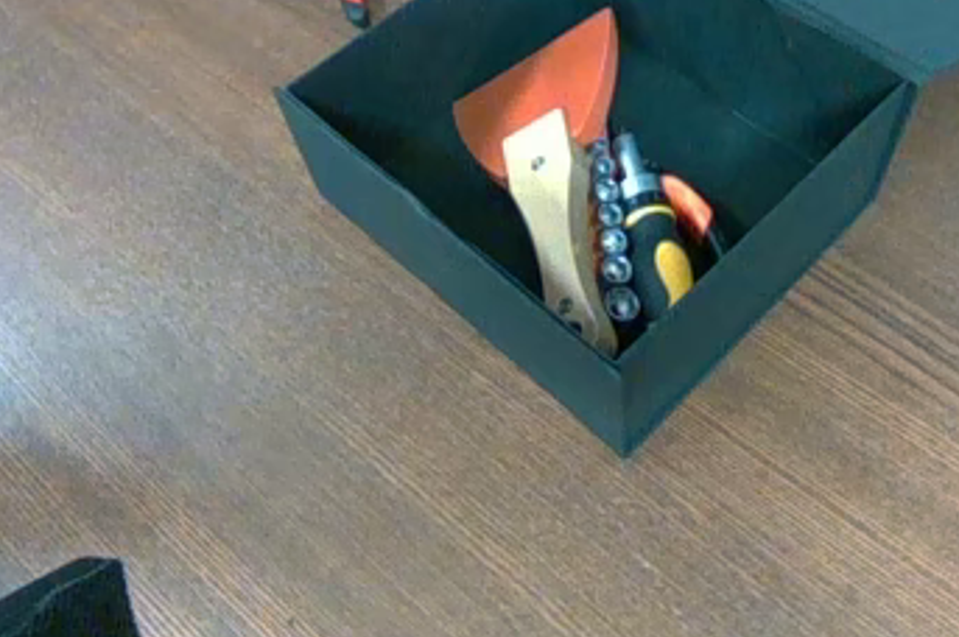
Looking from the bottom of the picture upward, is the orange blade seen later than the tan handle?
yes
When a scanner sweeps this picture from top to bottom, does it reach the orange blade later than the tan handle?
no
